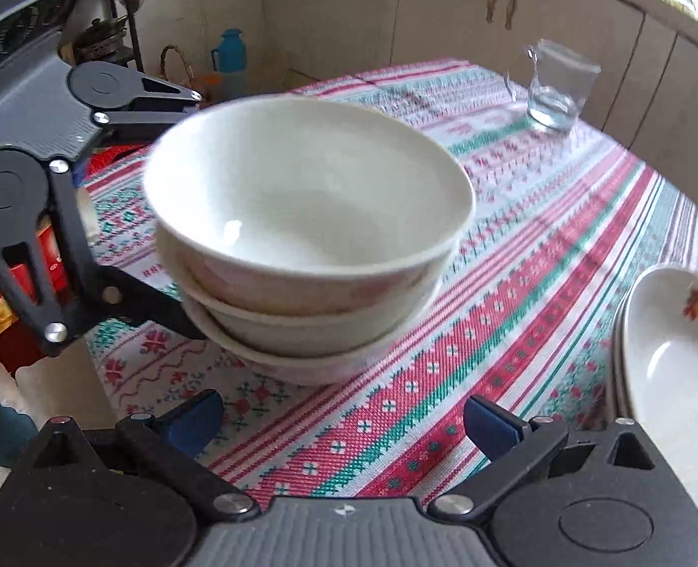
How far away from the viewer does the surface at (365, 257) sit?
Depth: 16.6 centimetres.
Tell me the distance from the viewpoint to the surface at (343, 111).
15.7 centimetres, roughly.
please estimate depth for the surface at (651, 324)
I'd say 18.4 centimetres.
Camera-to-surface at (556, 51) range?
Estimated at 33.0 centimetres.
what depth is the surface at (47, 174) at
10.5 centimetres.
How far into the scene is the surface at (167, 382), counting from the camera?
Roughly 15.7 centimetres from the viewpoint.
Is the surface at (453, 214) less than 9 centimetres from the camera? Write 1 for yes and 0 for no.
0
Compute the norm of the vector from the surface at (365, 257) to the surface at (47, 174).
That's roughly 14.1 centimetres.
